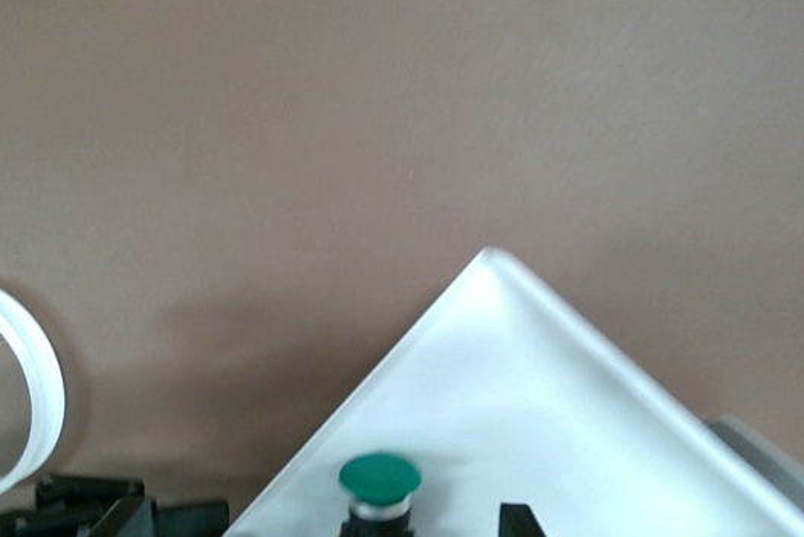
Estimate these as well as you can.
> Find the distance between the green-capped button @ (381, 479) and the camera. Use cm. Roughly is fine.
29
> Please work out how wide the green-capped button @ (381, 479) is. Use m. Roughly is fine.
0.04
